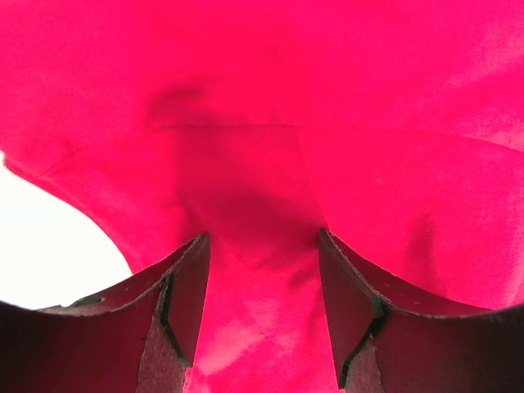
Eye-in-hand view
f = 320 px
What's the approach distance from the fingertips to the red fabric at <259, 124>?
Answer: The red fabric at <259, 124> is 2.6cm ahead.
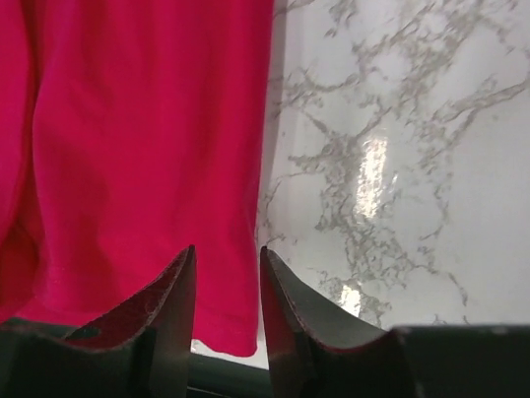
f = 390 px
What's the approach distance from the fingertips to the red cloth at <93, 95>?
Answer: The red cloth at <93, 95> is 7.8cm ahead.
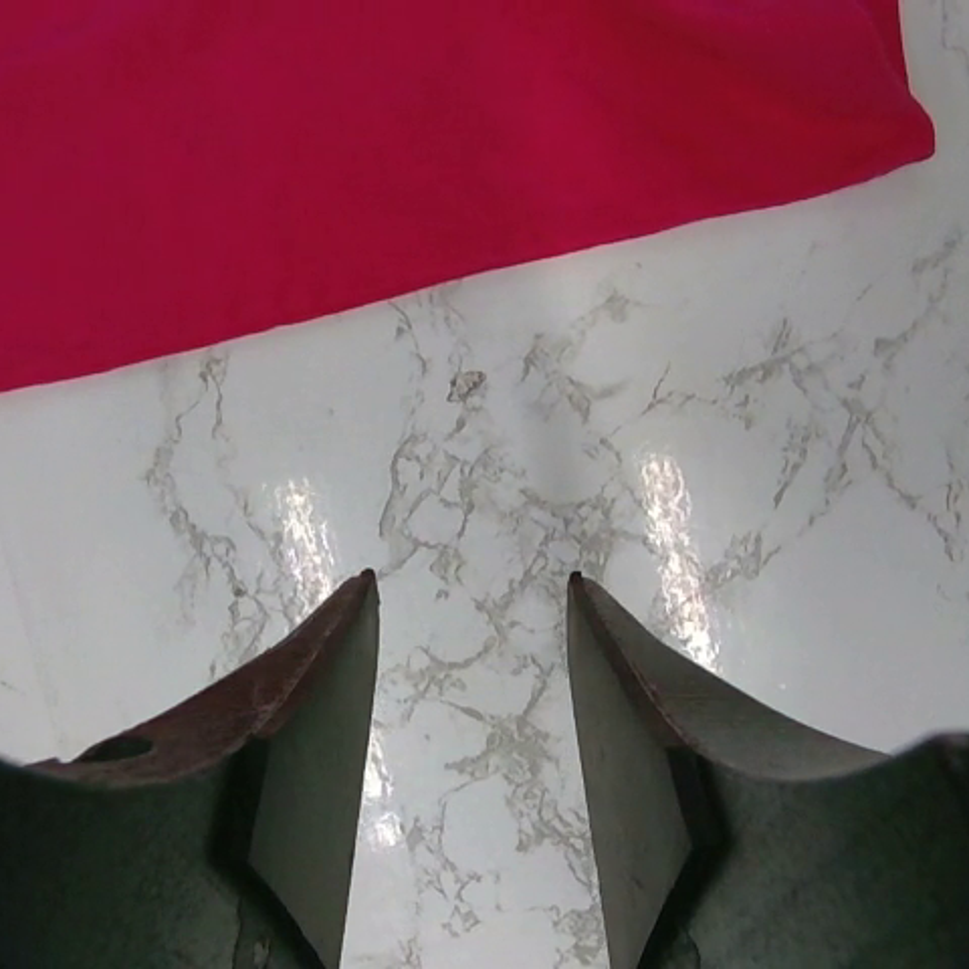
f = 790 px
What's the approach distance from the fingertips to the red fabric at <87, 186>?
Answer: The red fabric at <87, 186> is 14.6cm ahead.
